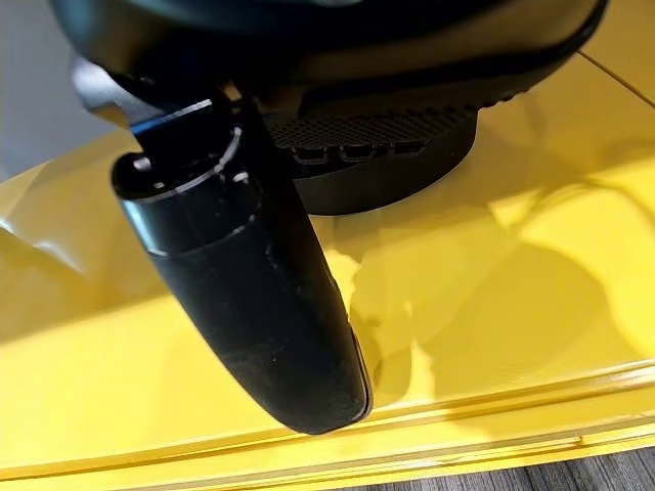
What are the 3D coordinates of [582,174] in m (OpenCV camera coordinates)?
(0.147, -0.047, 0.177)

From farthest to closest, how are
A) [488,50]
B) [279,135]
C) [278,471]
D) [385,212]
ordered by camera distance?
[385,212]
[278,471]
[279,135]
[488,50]

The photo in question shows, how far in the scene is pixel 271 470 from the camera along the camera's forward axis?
0.453 ft

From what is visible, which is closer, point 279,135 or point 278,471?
point 279,135

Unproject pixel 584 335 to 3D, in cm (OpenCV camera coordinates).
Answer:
(10.8, 3.3, 12.9)

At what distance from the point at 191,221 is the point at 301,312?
30 millimetres

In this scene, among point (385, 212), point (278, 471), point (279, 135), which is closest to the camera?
point (279, 135)

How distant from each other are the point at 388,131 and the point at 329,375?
0.194ft

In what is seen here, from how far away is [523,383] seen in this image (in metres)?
0.126

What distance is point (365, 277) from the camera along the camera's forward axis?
180 mm

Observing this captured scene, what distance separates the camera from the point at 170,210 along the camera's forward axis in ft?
0.171

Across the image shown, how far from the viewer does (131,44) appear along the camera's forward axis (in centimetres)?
4.1

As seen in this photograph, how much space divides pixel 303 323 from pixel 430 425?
9.6cm

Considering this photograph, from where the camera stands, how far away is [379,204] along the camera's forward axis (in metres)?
0.209

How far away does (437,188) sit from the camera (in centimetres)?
20.5

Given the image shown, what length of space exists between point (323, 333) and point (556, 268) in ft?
0.443

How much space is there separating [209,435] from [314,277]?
0.421 feet

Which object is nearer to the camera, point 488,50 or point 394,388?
point 488,50

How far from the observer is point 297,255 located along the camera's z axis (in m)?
0.069

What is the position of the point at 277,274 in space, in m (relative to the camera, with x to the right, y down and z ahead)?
(-0.010, 0.004, 0.064)

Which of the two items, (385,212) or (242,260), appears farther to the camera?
(385,212)

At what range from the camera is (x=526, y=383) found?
0.126 meters
